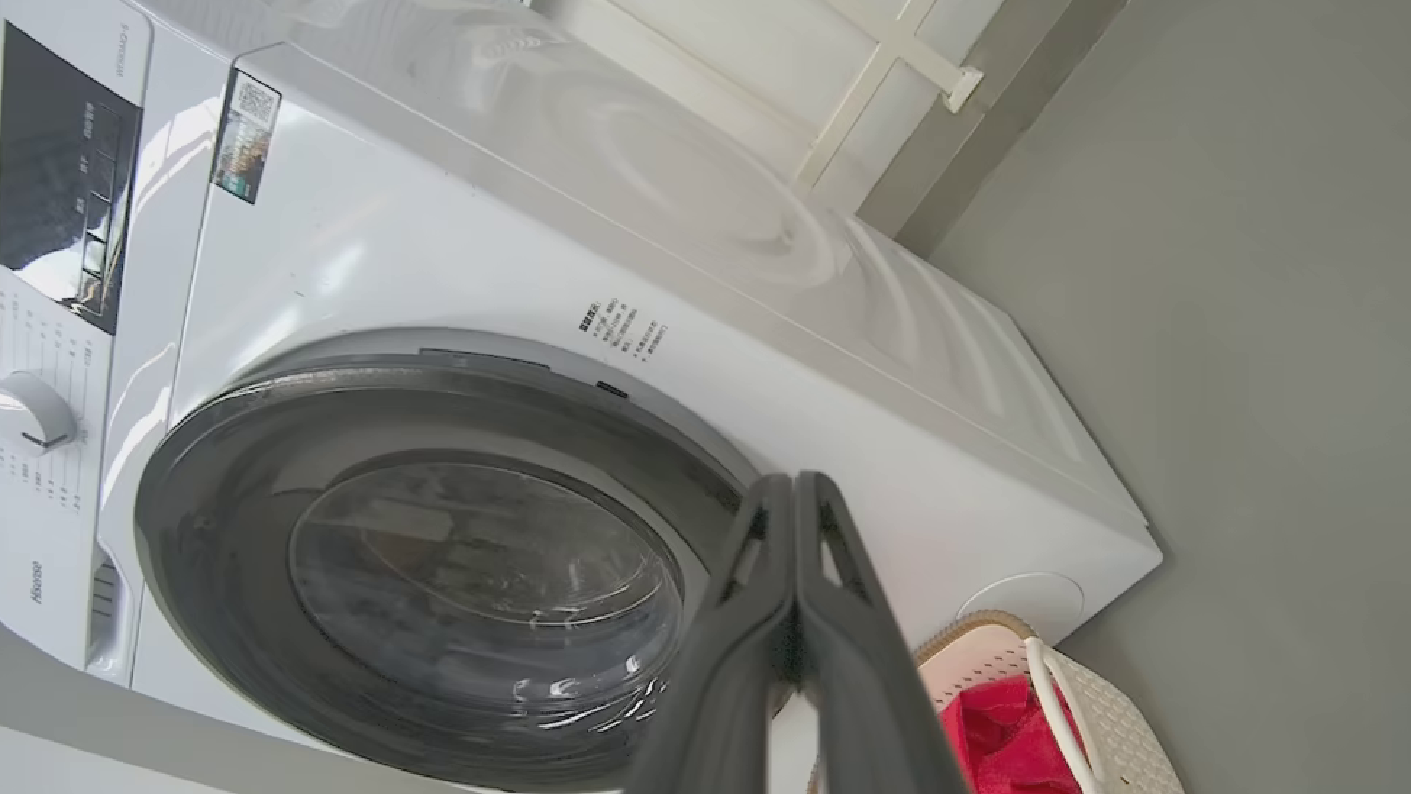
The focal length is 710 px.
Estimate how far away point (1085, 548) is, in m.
0.519
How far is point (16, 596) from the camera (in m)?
0.547
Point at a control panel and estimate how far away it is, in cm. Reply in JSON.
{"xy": [63, 178], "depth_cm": 38.2}
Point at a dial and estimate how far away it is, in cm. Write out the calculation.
Pixel: (28, 413)
Opposite edges: (8, 375), (44, 453)
Size in the image = sqrt((44 - 8)^2 + (453 - 375)^2) = 86 px
Real size: about 5.4 cm
Depth = focal length * real size / size in the image = 710 * 5.4 / 86 = 44.6 cm
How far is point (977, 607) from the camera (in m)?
0.546
